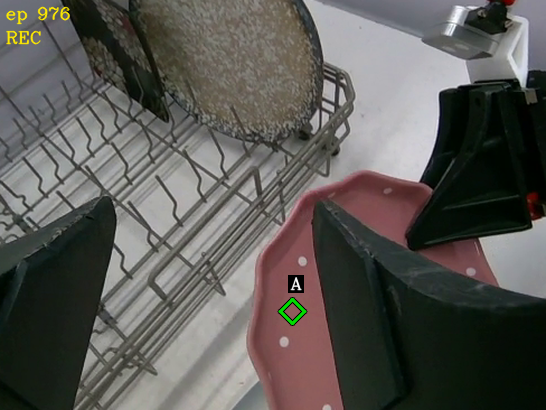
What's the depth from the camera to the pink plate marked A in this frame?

approximately 0.292 m

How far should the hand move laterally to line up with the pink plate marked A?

right by 0.048 m

